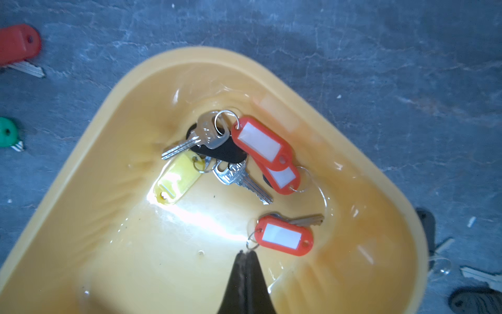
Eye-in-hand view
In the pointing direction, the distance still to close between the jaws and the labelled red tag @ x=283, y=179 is 4.7cm.
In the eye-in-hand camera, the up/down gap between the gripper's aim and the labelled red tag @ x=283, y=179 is 1.5cm up.
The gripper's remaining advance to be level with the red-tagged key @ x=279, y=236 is 3.5cm.
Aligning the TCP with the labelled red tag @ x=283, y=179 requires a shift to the right.
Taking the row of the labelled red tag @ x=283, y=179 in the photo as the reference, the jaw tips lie below it.
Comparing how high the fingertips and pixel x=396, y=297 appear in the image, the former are higher.
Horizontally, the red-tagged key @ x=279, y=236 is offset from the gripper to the right.
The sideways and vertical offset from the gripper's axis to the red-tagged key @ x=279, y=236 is 2.6cm right and 2.6cm down.
